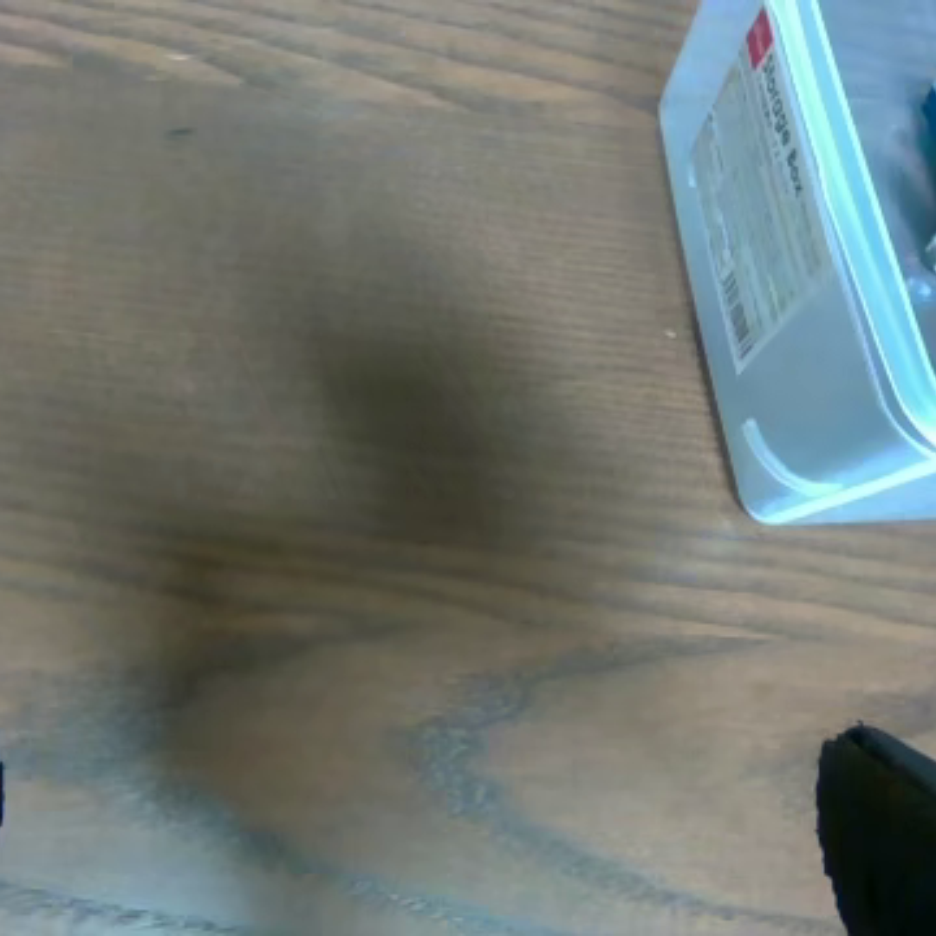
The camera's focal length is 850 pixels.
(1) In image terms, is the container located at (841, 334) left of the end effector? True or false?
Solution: False
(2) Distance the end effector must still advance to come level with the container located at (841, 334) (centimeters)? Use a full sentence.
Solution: For the fingertips to be even with the container located at (841, 334), the arm must advance 11.1 cm.
